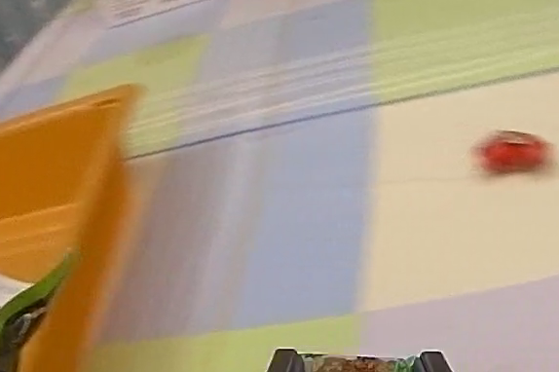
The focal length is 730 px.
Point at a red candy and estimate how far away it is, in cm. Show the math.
Position in the image: (507, 151)
Opposite edges: (477, 155), (549, 147)
Apparent span = √((549 − 477)² + (155 − 147)²) = 72 px
Real span ≈ 3.9 cm
Distance = focal length × real span ÷ apparent span = 730 × 3.9 ÷ 72 = 39.5 cm
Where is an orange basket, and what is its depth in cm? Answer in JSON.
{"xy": [26, 191], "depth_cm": 48.3}
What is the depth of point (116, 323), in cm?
38.4
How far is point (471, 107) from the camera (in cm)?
44.6
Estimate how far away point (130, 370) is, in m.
0.35
